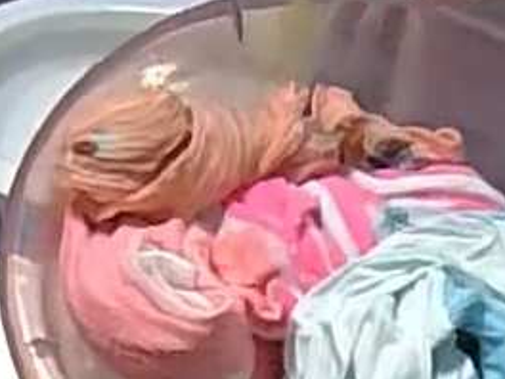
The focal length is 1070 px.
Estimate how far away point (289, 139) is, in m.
0.563
